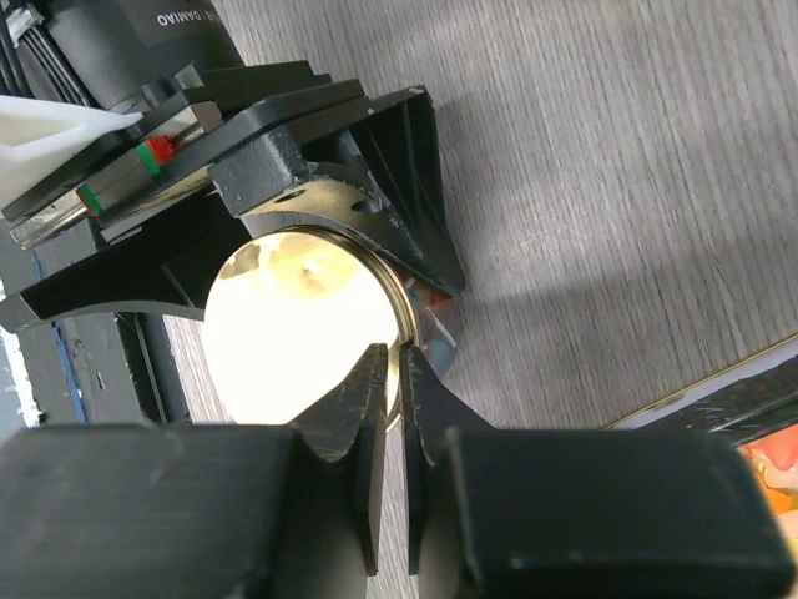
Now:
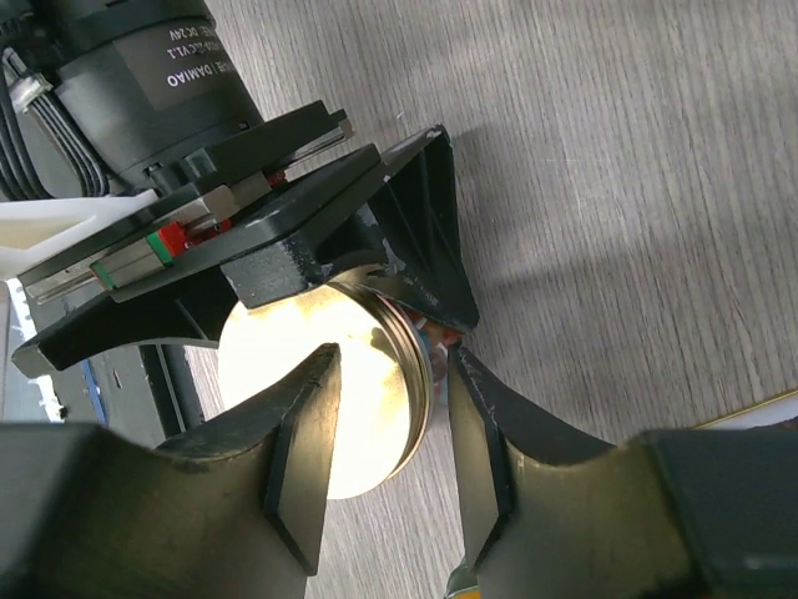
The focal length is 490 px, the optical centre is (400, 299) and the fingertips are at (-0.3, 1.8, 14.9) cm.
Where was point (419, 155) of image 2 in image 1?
[402, 104]
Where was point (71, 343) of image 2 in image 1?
[56, 294]
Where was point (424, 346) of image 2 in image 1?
[413, 303]
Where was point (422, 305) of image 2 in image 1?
[408, 256]
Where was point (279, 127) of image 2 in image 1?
[266, 72]
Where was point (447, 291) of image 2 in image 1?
[432, 251]
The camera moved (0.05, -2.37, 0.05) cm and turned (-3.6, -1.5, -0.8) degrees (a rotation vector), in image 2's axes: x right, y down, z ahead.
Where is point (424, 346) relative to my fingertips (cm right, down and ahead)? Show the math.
Same point in image 1: (413, 303)
Lens distortion: small
Without the rotation = (413, 303) rotated by (3.6, 1.5, 0.8) degrees = (426, 272)
Parallax in y = 272 - 346 = -74 px
Pixels from centre = 272 - 299 = -27 px
Depth = (focal length * move down - pixels from centre * move ahead) / parallax = (490 * (-2.37) - (-27) * 0.05) / (-74) = (-1161.3 - (-1.35)) / (-74) = -1159.95 / (-74) = 15.7 cm
Right of the camera = (x - centre x) * depth / focal length = (424 - 400) * 15.7 / 490 = 0.8 cm
Down from the camera = (y - centre y) * depth / focal length = (346 - 299) * 15.7 / 490 = 1.5 cm
From the fingertips = (right, down, depth) - fingertips = (0.8, 1.5, 15.7) - (-0.3, 1.8, 14.9) = (1.1, -0.3, 0.8) cm
Between the fingers? maybe
